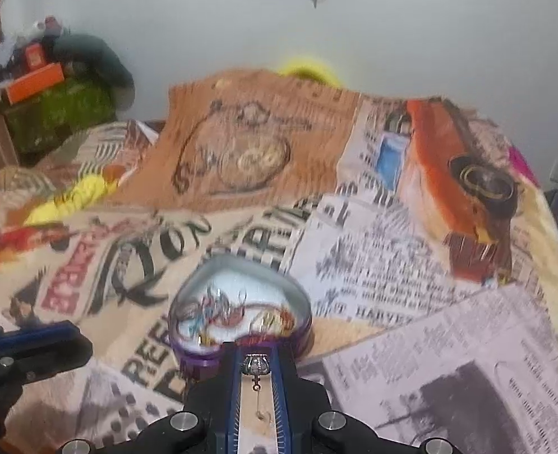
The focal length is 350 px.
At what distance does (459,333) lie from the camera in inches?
9.38

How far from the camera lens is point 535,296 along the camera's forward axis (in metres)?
0.377

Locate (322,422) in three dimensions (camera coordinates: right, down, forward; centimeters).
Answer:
(1.1, 4.7, 7.4)

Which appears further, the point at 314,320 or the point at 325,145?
the point at 325,145

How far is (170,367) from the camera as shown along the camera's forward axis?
222 millimetres

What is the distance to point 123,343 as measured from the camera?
0.751 ft

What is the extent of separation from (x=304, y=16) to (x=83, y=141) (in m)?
0.959

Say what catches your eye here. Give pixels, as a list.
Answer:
- silver charm (257, 365)

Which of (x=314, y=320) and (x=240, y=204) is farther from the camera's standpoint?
(x=240, y=204)

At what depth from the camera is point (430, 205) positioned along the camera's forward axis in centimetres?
51.7

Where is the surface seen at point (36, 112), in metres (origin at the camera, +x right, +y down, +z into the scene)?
(-1.082, -0.566, 1.238)

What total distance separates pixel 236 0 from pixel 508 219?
1289 millimetres

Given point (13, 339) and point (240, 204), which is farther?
point (240, 204)

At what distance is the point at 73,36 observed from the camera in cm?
122.9

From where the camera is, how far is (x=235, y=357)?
10.7 cm

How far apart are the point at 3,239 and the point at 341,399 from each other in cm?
45.8

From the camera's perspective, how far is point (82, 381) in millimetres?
197

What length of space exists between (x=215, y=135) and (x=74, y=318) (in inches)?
16.78
